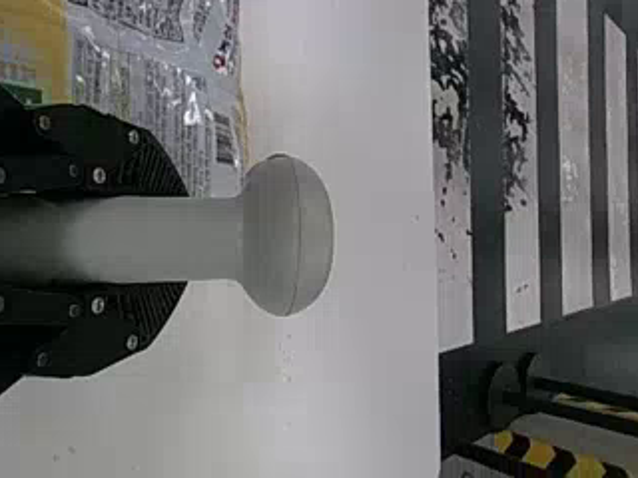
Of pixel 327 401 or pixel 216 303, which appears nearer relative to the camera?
pixel 216 303

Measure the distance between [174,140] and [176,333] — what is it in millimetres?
138

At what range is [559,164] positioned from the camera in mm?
2667

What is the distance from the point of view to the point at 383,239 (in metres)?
0.449

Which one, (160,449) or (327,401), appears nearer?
(160,449)

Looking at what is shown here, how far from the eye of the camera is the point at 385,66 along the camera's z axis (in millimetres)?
455

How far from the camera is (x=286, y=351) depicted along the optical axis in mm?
365

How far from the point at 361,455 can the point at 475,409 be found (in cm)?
178.6

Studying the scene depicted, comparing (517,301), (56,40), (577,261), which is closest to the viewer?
(56,40)

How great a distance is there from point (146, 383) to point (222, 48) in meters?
0.228

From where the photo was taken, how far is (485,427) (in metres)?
2.022

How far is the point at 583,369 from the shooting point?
2.872 metres

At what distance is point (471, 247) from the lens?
6.483 ft

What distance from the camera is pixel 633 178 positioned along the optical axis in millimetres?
3705

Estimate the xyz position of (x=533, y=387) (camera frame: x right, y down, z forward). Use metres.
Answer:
(1.146, 0.795, 2.297)

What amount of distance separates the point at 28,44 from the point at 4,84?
0.85 inches

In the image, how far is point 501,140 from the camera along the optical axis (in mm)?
2186

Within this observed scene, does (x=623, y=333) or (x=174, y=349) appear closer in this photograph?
(x=174, y=349)

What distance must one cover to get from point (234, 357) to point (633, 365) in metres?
4.357

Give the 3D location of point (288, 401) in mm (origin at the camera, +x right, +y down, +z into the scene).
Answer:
(-26, 137, 366)

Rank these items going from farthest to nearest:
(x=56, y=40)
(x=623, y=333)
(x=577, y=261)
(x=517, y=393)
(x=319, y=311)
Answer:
(x=623, y=333) → (x=577, y=261) → (x=517, y=393) → (x=319, y=311) → (x=56, y=40)

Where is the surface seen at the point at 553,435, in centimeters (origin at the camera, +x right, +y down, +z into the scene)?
(108.7, 91.2, 198.9)

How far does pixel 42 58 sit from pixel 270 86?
0.618 feet
